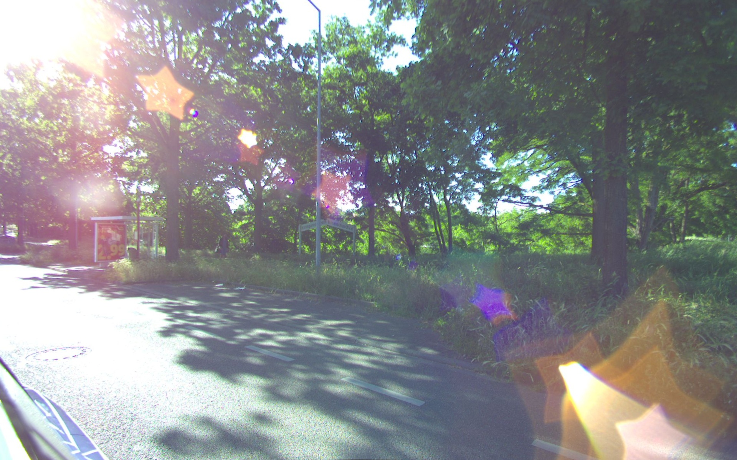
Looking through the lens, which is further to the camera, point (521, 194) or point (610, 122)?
point (521, 194)

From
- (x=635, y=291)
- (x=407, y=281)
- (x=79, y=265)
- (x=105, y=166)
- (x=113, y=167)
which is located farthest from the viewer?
(x=113, y=167)

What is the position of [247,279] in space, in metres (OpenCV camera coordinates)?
(-3.47, 1.48, 11.57)

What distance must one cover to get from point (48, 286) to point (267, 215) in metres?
19.1

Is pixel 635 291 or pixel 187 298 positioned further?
pixel 187 298

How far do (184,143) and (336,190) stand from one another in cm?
730

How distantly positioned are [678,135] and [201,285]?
40.2ft

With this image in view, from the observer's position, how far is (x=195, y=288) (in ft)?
38.4

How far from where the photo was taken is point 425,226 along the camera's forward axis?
2536 centimetres

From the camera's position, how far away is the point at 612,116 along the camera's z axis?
533 centimetres

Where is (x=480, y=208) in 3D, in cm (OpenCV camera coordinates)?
(735, -124, 2402)

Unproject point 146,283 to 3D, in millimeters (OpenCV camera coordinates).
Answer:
(-7083, 1743, 12562)

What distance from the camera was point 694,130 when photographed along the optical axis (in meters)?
6.35

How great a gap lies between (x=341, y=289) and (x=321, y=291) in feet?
2.76

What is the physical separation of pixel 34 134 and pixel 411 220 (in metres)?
23.9

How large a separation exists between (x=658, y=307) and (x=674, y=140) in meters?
3.05

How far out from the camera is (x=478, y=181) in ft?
74.0

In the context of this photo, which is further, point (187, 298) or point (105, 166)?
point (105, 166)

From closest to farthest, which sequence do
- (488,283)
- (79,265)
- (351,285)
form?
1. (488,283)
2. (351,285)
3. (79,265)

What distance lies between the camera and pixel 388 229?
1019 inches

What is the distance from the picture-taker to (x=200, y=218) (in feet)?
109

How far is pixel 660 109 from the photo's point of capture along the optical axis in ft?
14.7

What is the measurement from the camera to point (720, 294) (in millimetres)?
5511
